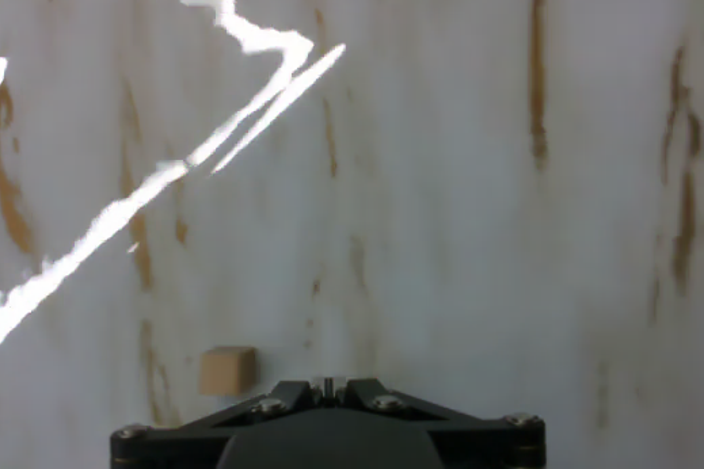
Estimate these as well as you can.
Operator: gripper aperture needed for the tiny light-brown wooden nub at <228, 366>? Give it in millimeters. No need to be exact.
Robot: 26 mm
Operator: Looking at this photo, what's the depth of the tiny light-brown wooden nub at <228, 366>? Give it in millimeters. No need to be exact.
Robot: 277 mm
